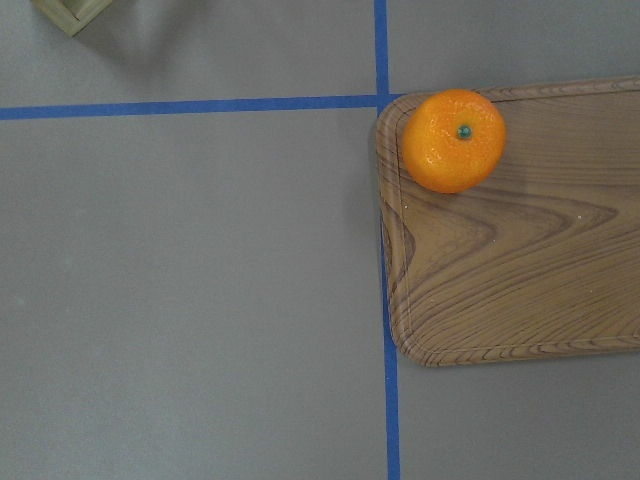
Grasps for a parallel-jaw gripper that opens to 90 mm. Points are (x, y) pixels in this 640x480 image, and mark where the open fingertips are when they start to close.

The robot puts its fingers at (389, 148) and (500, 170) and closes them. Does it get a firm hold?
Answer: Yes

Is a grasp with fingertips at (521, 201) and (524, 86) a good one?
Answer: No

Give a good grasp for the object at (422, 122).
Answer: [[407, 99], [486, 191]]

